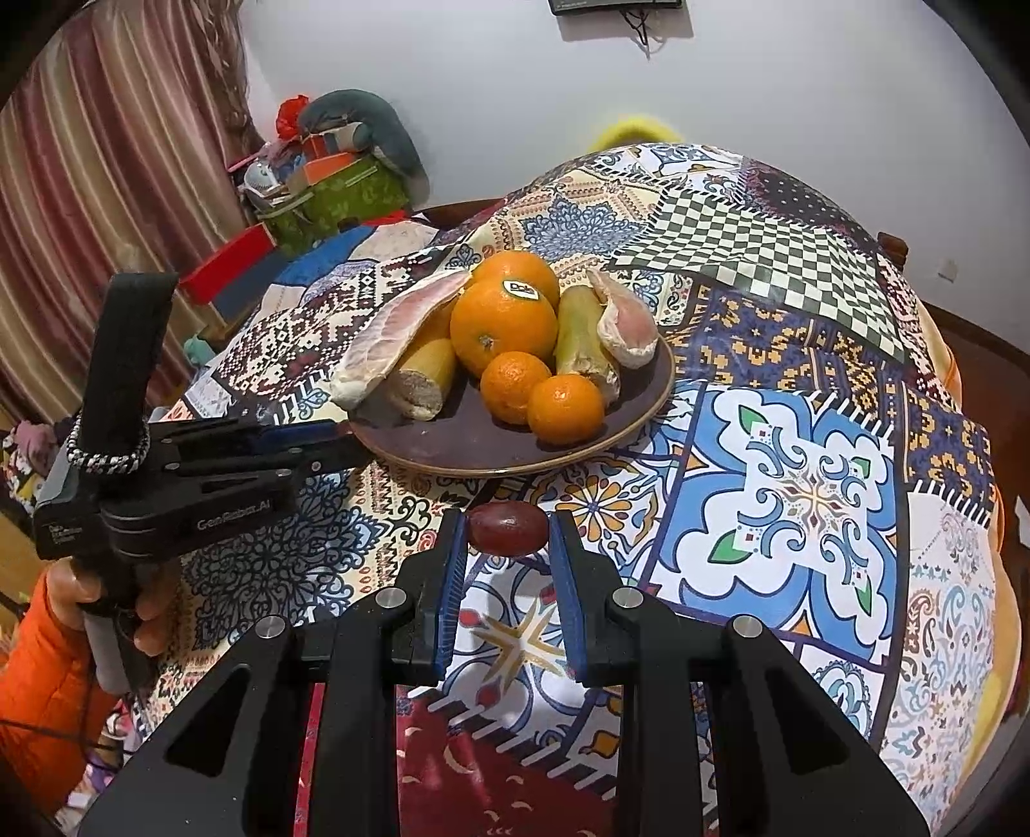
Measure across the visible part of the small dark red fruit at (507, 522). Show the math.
True span ≈ 1.8 cm
Edges: (507, 501), (507, 556)
Span in the image = 556 − 501 = 55 px
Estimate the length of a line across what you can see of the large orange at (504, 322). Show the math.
True span ≈ 6.0 cm
Edges: (450, 335), (554, 312)
Span in the image = √((554 − 450)² + (335 − 312)²) = 107 px
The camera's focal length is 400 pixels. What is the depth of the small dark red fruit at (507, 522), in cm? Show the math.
Depth = focal length × true span / span in the image = 400 × 1.8 / 55 = 13.1 cm
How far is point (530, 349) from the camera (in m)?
0.210
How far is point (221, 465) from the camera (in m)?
0.138
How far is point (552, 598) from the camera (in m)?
0.146
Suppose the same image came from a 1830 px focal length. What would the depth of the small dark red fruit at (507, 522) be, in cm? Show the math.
Depth = focal length × true span / span in the image = 1830 × 1.8 / 55 = 59.9 cm
